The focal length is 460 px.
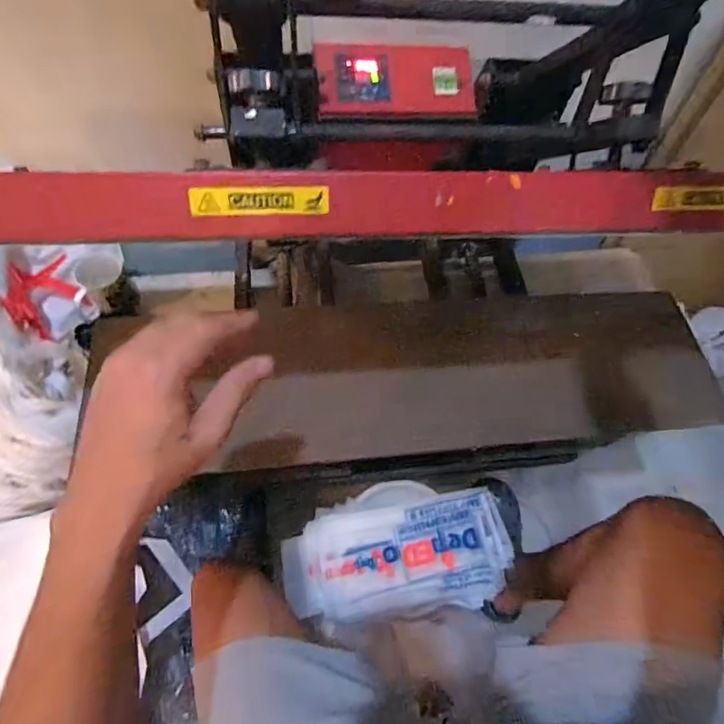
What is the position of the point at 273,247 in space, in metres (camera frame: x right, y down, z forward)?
(-0.182, -0.235, 0.933)

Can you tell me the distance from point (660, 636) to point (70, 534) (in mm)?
567

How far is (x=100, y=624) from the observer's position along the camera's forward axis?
0.27 m

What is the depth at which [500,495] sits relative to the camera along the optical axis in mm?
973

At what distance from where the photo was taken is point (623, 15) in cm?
45.9

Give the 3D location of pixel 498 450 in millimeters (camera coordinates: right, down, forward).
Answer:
(334, 215, 1110)

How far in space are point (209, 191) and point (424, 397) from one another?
79.4cm

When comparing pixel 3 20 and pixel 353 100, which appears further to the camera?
pixel 3 20

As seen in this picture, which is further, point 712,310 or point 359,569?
point 712,310

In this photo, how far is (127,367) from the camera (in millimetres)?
254

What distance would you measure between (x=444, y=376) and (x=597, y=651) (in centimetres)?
60.7

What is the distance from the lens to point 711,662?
46.8cm

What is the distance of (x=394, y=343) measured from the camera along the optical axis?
1035mm

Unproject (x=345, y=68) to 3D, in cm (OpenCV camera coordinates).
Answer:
(-2.5, -45.4, 70.4)

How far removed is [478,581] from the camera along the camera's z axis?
0.71m

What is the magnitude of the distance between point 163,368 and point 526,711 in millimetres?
585

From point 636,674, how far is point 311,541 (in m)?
0.44

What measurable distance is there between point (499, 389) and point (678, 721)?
64.6 cm

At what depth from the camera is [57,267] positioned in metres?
0.84

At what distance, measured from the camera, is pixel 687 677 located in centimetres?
46.2

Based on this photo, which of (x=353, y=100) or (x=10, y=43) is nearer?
(x=353, y=100)

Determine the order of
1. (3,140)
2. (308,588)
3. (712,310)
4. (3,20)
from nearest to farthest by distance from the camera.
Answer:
(308,588), (3,20), (3,140), (712,310)

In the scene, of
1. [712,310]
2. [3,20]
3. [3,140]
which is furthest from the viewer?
[712,310]
